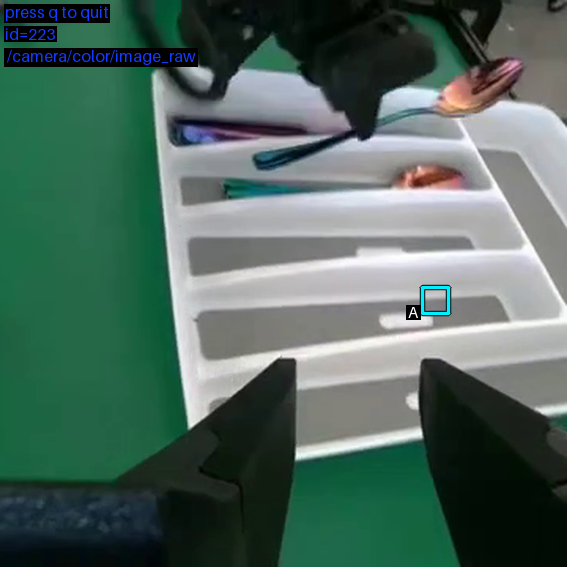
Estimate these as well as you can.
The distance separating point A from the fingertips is 27.8 cm.
